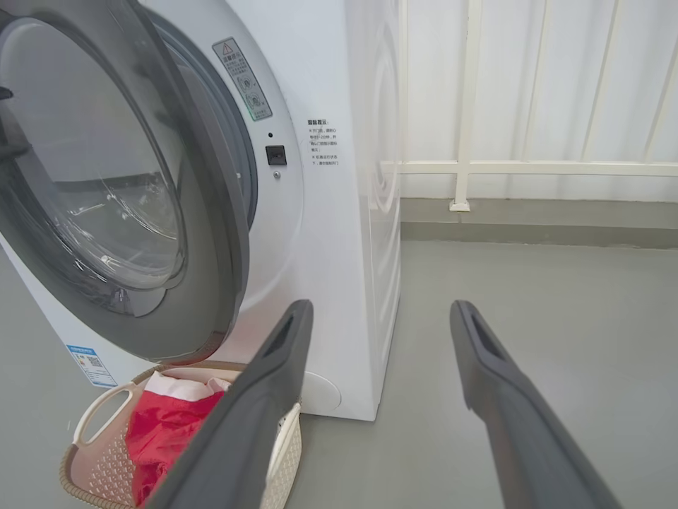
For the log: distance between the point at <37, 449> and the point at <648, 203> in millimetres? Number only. 1901
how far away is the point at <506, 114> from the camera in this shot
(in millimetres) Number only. 1217
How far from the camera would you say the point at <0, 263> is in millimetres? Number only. 1423
